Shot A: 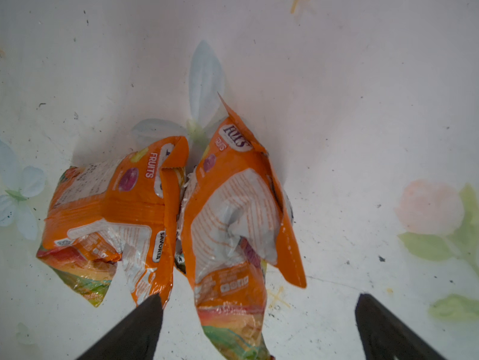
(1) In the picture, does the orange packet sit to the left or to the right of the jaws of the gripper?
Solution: left
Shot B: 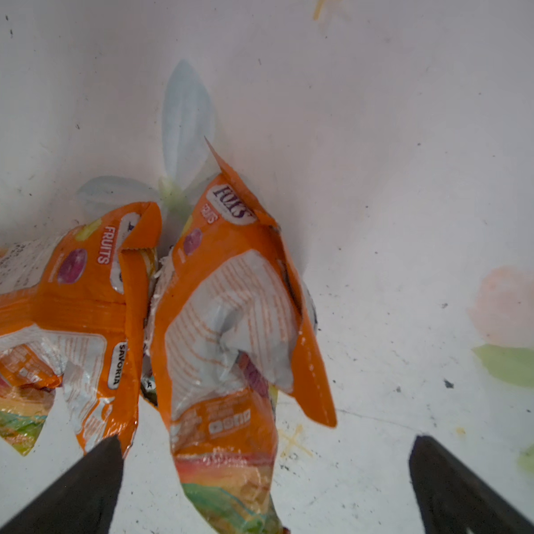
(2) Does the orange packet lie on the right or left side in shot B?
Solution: left
